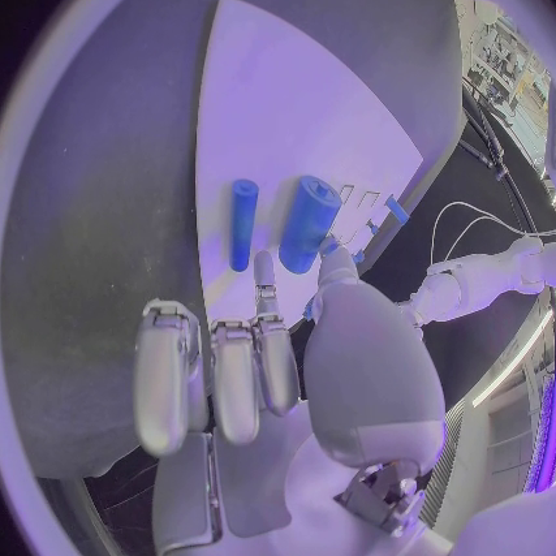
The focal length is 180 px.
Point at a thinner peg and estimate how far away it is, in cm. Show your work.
Pixel: (242, 222)
Opposite edges: (241, 271), (245, 180)
Span in the image = √((245 - 241)² + (271 - 180)²) = 91 px
Actual span ≈ 4.9 cm
Distance from the camera = focal length × actual span / span in the image = 180 × 4.9 / 91 = 9.7 cm
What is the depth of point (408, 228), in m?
0.682
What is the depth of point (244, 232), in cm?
9.4
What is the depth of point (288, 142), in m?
0.087
